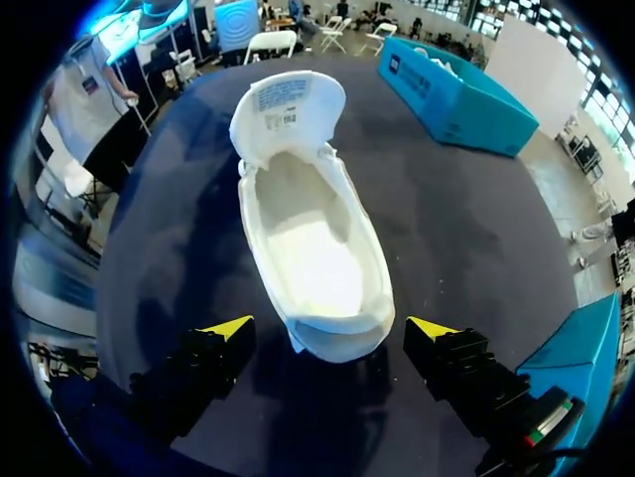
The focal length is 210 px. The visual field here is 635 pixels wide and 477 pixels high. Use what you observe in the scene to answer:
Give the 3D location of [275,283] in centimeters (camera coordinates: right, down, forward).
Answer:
(-3.5, 2.4, 12.5)

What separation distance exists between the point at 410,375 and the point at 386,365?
0.101 feet

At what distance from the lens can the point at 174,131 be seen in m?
0.325

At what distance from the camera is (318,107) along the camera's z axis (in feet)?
0.390

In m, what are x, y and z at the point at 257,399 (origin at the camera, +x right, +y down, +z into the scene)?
(-0.075, 0.158, 0.159)

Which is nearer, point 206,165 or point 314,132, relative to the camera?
point 314,132

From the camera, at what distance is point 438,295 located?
213 mm

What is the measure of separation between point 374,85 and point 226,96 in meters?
0.381

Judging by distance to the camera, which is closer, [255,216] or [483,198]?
[255,216]

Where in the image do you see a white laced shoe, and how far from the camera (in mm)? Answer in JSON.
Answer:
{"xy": [313, 249], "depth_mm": 213}

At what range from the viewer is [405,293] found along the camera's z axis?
213 millimetres

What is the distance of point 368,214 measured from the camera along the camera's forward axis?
0.821 ft

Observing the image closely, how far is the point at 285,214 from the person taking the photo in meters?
0.219

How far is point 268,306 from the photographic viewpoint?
0.200m

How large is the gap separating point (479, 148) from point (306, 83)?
0.440m

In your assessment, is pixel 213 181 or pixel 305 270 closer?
pixel 305 270

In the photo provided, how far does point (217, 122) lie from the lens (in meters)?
0.327
